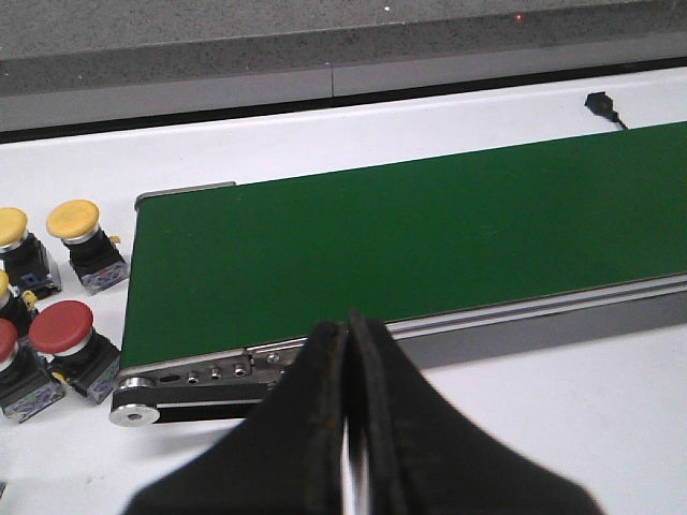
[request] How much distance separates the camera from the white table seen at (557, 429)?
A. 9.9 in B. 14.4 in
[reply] B
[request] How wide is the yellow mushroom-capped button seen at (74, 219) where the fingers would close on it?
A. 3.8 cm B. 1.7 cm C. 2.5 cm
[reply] A
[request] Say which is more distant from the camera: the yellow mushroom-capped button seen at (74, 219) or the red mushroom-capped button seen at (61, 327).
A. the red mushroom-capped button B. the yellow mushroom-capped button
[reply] B
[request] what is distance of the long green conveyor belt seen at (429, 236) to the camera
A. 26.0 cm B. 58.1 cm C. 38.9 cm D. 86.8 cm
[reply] C
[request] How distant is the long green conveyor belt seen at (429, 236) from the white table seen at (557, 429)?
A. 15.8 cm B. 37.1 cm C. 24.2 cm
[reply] A
